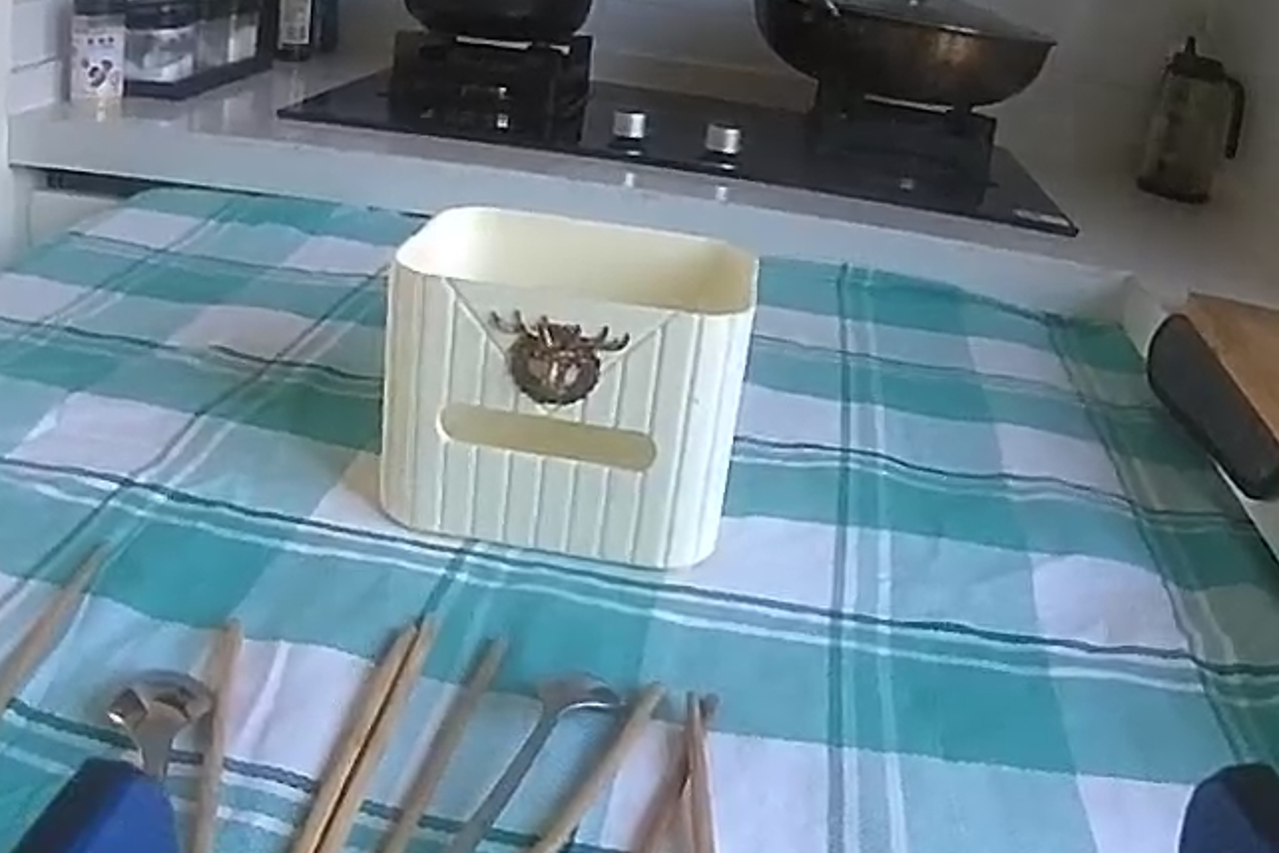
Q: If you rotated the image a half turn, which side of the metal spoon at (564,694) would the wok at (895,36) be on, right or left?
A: left
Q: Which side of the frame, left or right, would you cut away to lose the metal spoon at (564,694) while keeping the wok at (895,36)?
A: left
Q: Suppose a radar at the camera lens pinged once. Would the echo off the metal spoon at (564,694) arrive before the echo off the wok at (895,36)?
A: yes
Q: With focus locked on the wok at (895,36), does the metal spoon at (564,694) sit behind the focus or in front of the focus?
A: in front of the focus
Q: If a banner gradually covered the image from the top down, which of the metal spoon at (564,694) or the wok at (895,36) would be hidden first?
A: the wok
